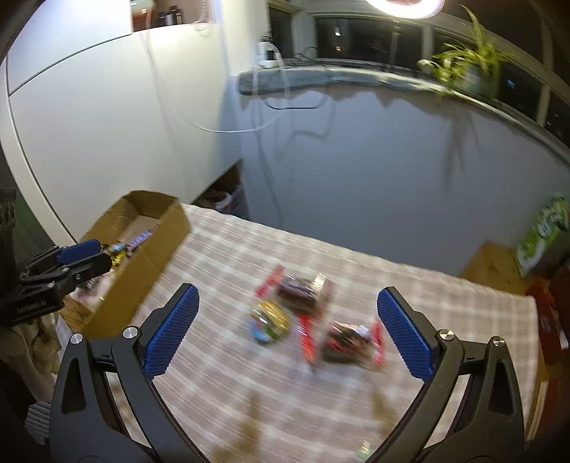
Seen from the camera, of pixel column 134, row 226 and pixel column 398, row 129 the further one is pixel column 398, row 129.
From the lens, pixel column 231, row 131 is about 696 millimeters away.
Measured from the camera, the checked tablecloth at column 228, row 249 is 308 millimeters away.
